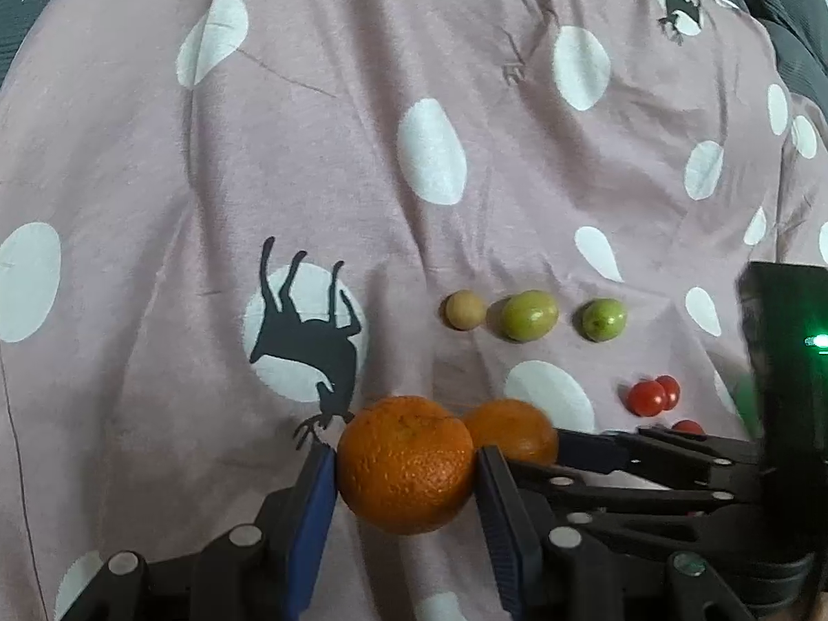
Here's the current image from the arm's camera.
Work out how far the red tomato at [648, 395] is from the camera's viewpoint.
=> 268 mm, roughly.
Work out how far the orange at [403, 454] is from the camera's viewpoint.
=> 107 mm, roughly.
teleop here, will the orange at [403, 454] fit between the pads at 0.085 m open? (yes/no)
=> yes
